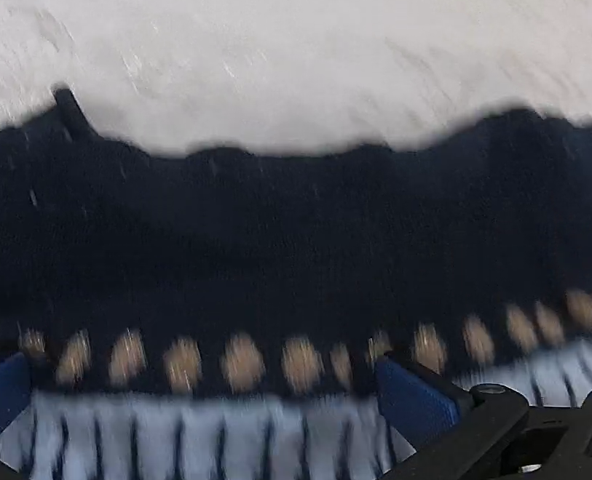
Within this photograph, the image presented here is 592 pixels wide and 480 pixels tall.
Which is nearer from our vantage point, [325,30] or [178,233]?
[178,233]

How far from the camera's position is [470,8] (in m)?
0.26

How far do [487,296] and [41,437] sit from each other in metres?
0.13

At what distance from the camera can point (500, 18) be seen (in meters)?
0.27

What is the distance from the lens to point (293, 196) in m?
0.17

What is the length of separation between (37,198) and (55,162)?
15 millimetres

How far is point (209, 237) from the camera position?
6.10 inches

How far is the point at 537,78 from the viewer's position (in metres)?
0.24

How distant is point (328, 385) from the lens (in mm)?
140

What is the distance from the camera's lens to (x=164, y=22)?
20.8 cm

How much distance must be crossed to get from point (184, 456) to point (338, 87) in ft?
0.48

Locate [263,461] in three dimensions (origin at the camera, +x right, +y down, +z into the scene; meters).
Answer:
(-0.006, 0.055, 0.127)

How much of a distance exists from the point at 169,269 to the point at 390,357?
65mm

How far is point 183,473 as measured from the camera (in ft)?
0.40

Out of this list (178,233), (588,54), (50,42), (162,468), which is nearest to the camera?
(162,468)

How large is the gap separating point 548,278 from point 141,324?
5.01 inches

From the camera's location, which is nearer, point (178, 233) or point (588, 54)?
point (178, 233)

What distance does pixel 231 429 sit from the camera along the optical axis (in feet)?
0.42

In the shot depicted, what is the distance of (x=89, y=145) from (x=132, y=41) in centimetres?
6.0

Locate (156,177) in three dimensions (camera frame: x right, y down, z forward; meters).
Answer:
(-0.042, -0.019, 0.163)

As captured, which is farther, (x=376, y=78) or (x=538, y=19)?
(x=538, y=19)

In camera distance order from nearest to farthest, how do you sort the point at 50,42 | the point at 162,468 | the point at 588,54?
the point at 162,468 → the point at 50,42 → the point at 588,54

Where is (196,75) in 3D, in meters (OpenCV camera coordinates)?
(-0.036, -0.062, 0.195)
